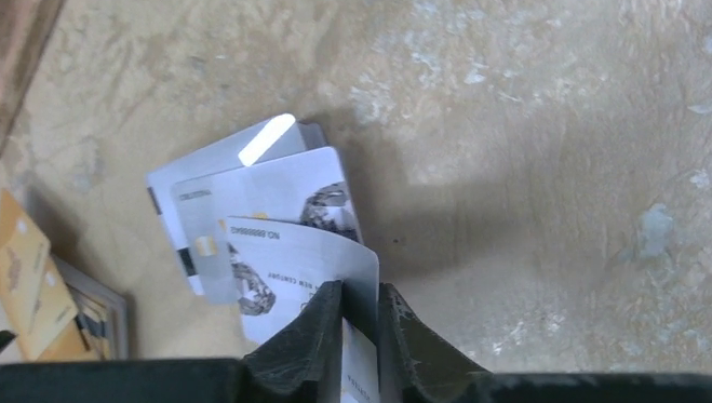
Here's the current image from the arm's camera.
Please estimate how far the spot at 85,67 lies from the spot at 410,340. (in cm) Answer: roughly 23.0 cm
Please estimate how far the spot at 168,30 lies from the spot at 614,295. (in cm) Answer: roughly 20.2 cm
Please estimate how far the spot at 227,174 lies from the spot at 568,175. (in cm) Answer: roughly 11.8 cm
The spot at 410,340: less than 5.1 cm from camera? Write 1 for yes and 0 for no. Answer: 0
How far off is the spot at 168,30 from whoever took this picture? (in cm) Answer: roughly 20.6 cm
